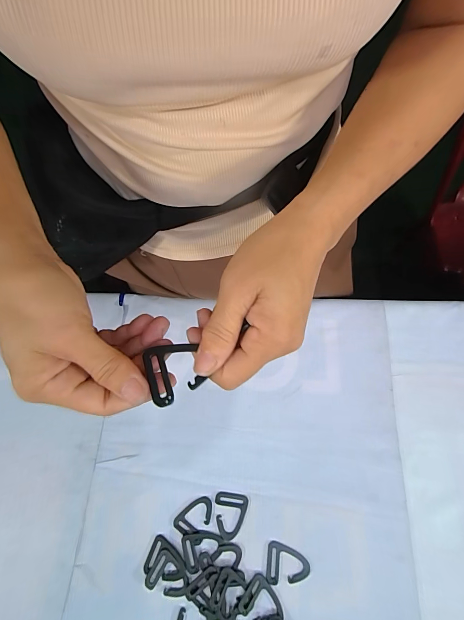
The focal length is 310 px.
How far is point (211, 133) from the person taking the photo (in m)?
0.212

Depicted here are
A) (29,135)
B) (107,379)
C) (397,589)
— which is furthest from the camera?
(397,589)

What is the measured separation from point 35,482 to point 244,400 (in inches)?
10.43

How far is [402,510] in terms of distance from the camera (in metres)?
0.341

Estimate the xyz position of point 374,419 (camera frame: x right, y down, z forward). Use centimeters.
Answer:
(17.0, 13.1, 37.4)

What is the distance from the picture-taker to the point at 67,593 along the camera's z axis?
1.070 feet

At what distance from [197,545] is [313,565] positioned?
12.3cm

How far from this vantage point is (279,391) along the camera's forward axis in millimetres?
393

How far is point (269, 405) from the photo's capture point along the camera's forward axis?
1.270ft

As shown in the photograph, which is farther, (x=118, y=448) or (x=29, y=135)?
(x=118, y=448)

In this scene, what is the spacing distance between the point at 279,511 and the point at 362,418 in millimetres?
143

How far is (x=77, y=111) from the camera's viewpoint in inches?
9.10

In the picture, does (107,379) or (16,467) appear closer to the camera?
(107,379)

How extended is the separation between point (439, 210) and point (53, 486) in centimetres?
108.8

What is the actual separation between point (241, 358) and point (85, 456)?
0.982ft

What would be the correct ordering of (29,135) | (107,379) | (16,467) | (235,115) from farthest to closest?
(16,467)
(29,135)
(235,115)
(107,379)

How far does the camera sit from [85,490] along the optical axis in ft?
1.190

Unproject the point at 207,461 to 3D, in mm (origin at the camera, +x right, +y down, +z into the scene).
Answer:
(-28, 176, 363)

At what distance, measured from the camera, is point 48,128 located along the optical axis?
0.258m

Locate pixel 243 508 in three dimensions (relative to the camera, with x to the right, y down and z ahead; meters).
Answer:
(0.012, 0.220, 0.347)

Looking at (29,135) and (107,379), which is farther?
(29,135)

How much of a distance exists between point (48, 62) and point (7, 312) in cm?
13.5

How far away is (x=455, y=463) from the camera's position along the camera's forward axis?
0.351m
